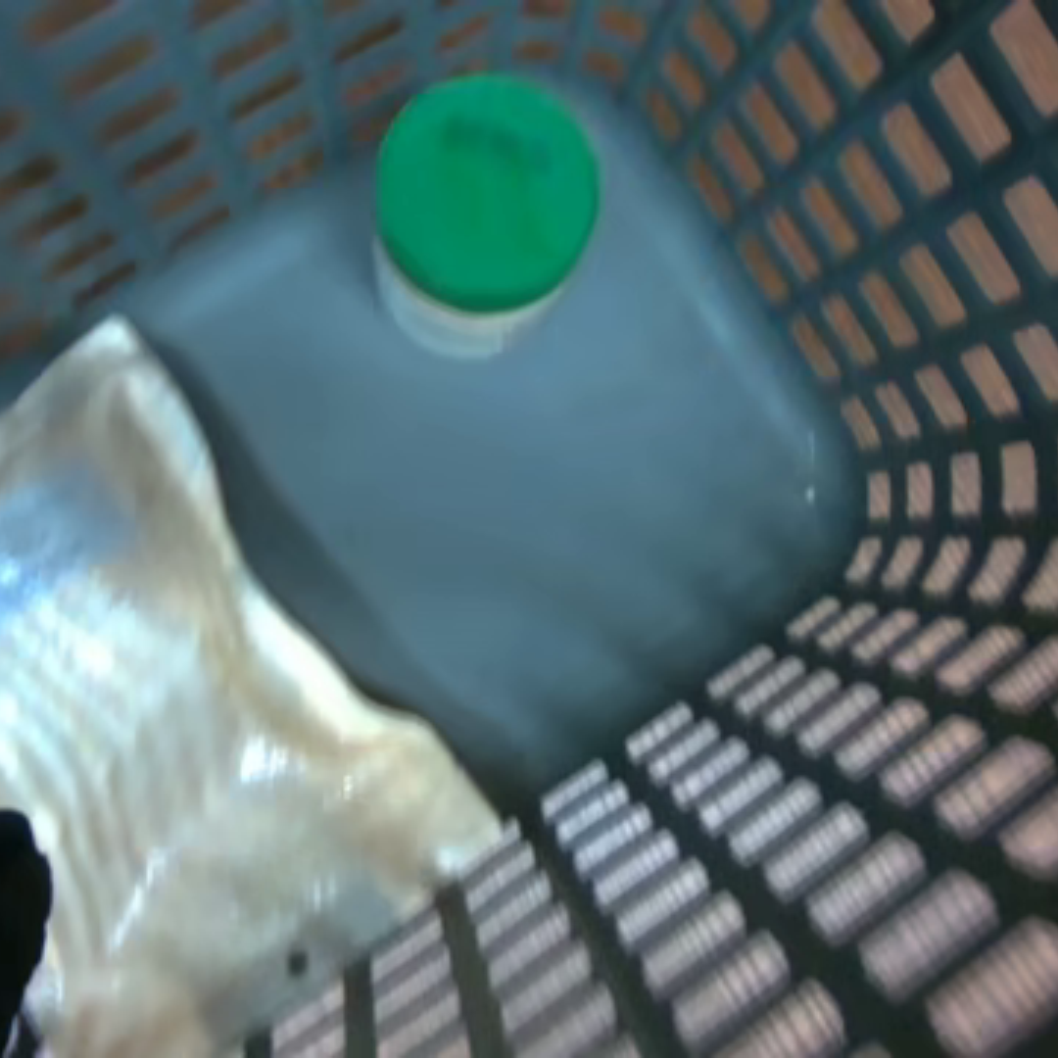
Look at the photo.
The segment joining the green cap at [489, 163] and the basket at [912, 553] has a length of 7 inches.
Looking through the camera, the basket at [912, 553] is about 13 inches away.
